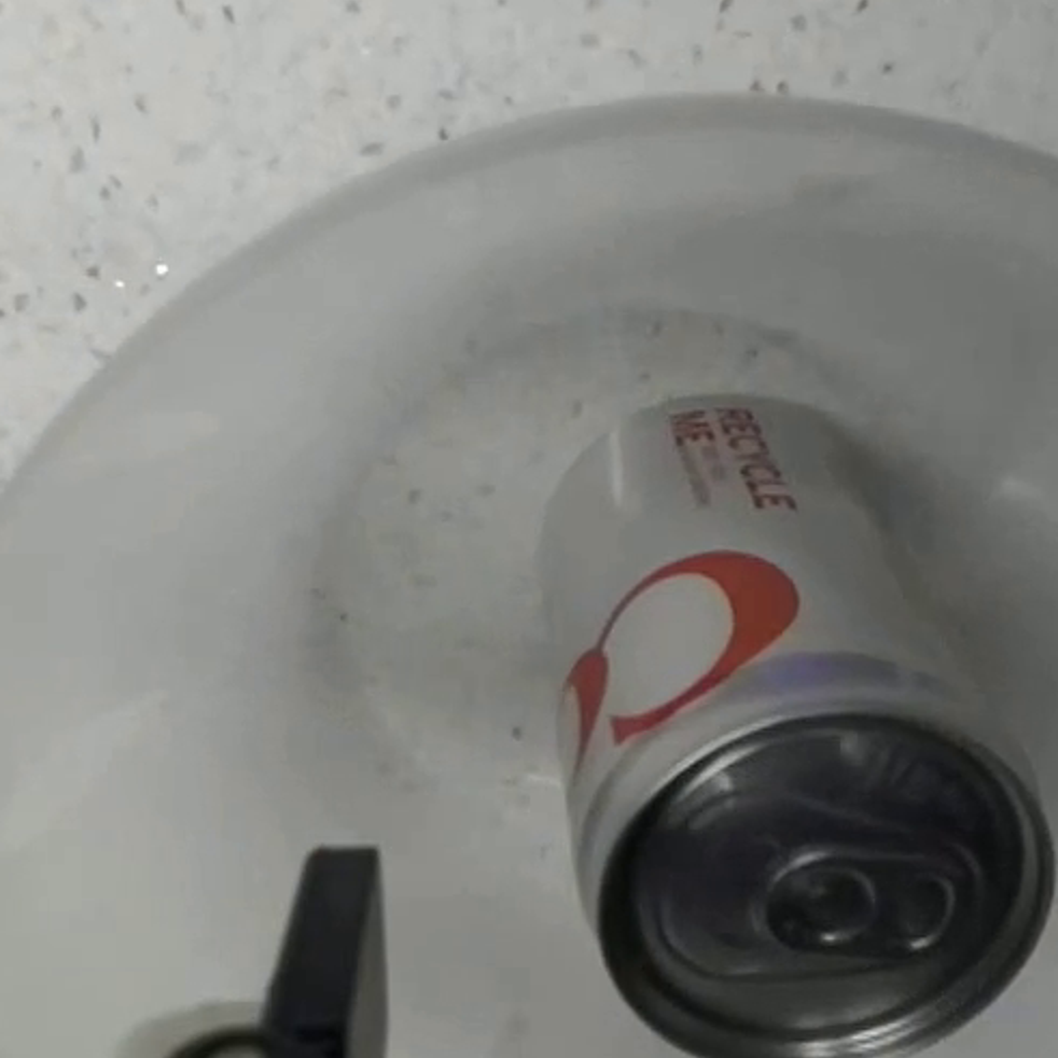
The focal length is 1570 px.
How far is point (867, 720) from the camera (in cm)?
17.5
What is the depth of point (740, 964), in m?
0.187
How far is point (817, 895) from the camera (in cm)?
18.3
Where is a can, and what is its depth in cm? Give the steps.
Pixel: (798, 783)
Opposite edges: (570, 811), (956, 662)
Apparent size = √((956 − 570)² + (811 − 662)²) = 414 px
Physical size ≈ 4.8 cm
Depth = focal length × physical size / apparent size = 1570 × 4.8 / 414 = 18.2 cm
